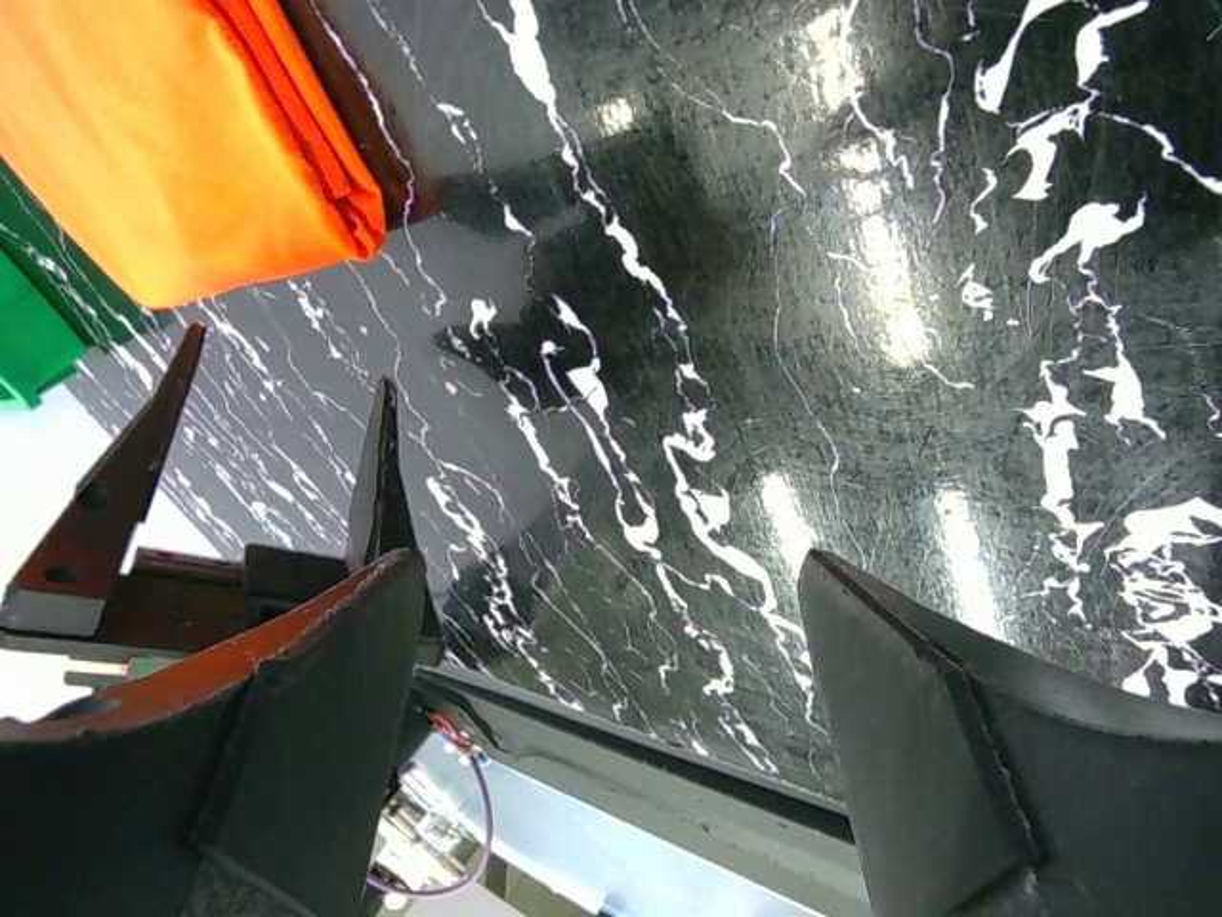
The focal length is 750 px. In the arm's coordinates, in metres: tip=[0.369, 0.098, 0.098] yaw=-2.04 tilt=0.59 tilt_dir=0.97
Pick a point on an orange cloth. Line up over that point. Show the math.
Orange cloth: pixel (172, 128)
Spot straight below the gripper: (795, 336)
Error right in the picture ≈ -0.214 m
Error up in the picture ≈ 0.023 m
Picture right, in the arm's axes = (cos(yaw), sin(yaw)) = (cos(-2.04), sin(-2.04)) = (-0.452, -0.892)
Picture up, in the arm's axes = (-sin(yaw), cos(yaw)) = (0.892, -0.452)
Move = error right * picture right + error up * picture up = -0.214 * (-0.452, -0.892) + 0.023 * (0.892, -0.452) = (0.117, 0.180) m
New position = tip + move = (0.369, 0.098) + (0.117, 0.180) = (0.486, 0.278) m
Length of the move = sqrt(0.117^2 + 0.180^2) = 0.215 m
Lined up before moving (within 0.02 m)? 0.215 >= 0.02, so no
